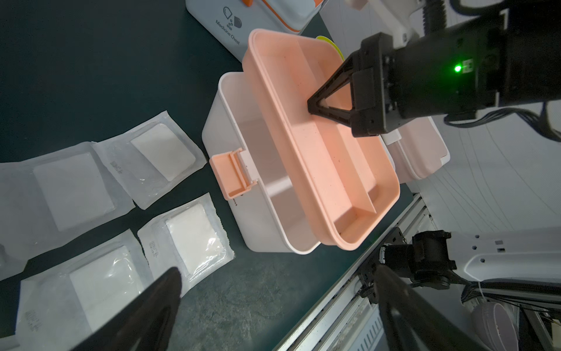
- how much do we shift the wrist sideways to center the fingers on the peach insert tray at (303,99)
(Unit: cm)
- right 3.3 cm
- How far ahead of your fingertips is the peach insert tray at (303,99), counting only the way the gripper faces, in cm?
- around 19.7 cm
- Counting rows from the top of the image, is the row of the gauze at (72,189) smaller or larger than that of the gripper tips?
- smaller
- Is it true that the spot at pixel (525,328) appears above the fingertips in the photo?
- no
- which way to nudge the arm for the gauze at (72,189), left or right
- left
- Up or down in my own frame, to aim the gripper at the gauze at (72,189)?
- down
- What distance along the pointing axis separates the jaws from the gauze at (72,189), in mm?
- around 130 mm
